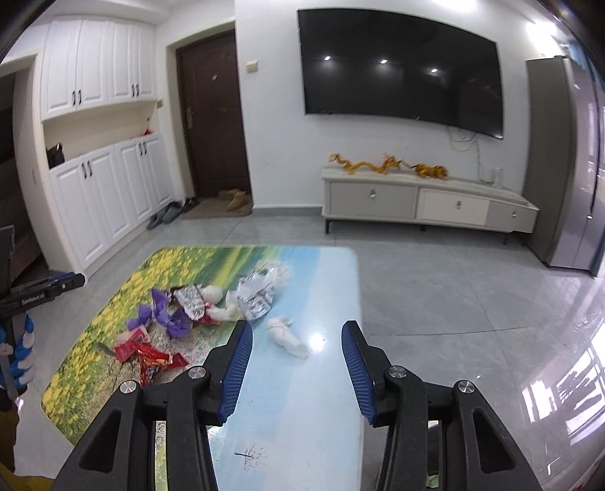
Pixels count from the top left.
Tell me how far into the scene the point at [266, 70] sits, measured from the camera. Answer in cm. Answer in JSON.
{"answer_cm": 141.1}
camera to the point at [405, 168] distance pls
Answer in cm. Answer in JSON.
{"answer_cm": 156.1}
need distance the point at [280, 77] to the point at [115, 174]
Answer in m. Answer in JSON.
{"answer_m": 1.563}
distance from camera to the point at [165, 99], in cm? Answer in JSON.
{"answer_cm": 189.5}
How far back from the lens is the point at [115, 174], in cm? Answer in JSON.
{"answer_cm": 154.5}
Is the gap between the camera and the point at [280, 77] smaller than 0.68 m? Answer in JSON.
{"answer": false}
